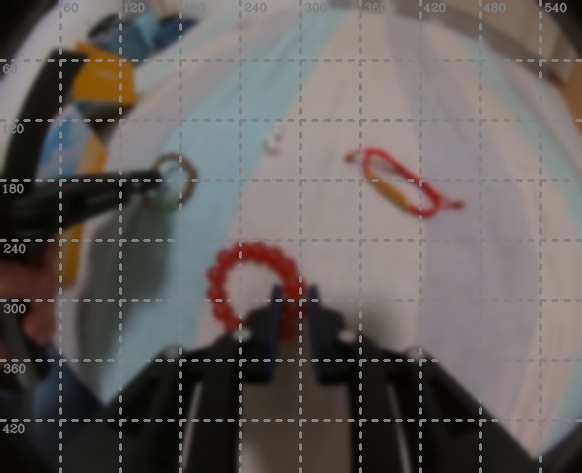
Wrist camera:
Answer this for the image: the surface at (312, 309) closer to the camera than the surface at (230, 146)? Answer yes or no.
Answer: Yes
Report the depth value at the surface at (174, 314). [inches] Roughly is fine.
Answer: 6 in.
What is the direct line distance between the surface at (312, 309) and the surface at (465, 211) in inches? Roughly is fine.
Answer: About 7 in apart.
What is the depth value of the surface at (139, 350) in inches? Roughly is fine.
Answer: The depth is 5 in.
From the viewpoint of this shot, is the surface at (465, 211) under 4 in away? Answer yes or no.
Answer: No
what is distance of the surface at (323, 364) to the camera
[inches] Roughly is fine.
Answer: The depth is 3 in.
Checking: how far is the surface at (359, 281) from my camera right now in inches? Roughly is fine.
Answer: It's 6 in away.
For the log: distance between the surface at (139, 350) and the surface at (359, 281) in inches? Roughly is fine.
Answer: Somewhere around 7 in.
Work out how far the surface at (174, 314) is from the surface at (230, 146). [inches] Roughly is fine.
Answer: Around 7 in, point to point.
